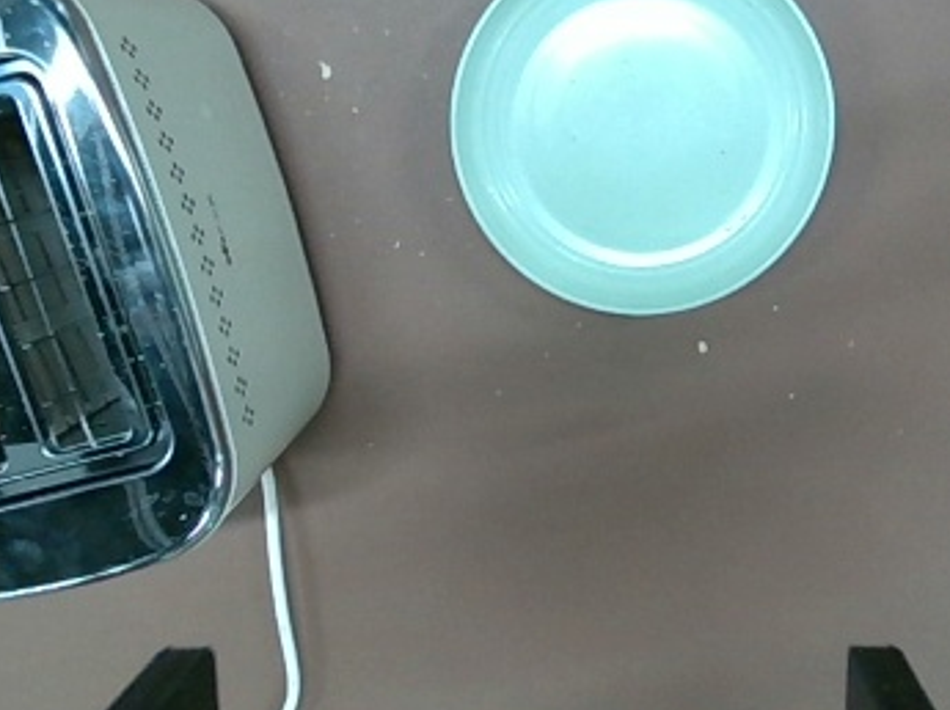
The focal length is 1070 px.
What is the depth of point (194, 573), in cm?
61.7
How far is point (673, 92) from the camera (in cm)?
56.3
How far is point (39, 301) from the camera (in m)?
0.42
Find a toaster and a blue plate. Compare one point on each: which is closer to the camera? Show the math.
Toaster: pixel (64, 116), depth ≈ 39.3 cm
Blue plate: pixel (640, 119), depth ≈ 56.6 cm
Depths: 39.3 < 56.6
Closer to the camera: toaster
